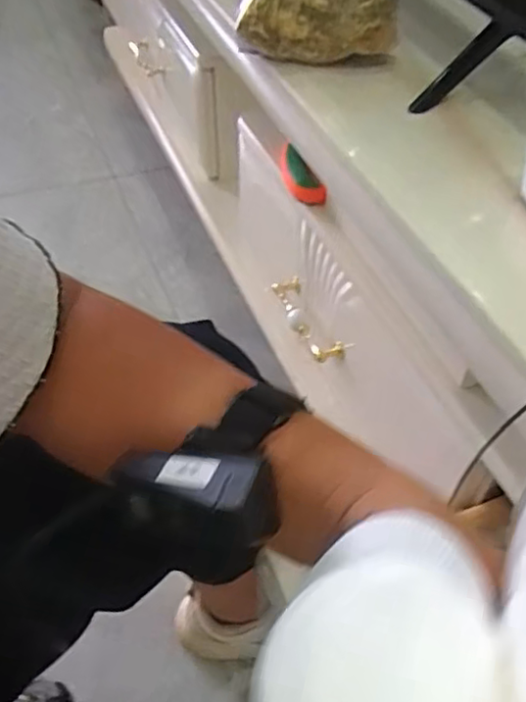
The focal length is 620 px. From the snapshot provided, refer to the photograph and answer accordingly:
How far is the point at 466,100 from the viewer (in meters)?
0.598

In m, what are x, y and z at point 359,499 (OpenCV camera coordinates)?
(0.042, 0.063, 0.252)

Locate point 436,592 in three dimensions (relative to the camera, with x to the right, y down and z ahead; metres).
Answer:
(0.060, 0.084, 0.203)

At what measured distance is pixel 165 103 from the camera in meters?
1.367

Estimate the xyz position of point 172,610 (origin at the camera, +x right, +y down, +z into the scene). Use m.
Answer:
(-0.105, 0.317, 0.736)

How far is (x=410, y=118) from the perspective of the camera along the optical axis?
22.73 inches

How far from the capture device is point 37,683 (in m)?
0.612

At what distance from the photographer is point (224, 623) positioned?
66.5 centimetres

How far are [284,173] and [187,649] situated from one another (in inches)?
22.65

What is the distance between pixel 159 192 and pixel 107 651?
3.431 feet

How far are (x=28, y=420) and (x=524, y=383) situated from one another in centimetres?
29.0

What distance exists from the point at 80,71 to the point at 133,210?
65.7 centimetres

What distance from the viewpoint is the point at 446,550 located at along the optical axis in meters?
0.216

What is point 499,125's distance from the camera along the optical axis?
56.9 centimetres

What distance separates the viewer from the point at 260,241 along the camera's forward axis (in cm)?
117.9

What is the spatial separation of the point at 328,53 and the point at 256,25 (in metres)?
0.074

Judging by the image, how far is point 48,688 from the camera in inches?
24.67
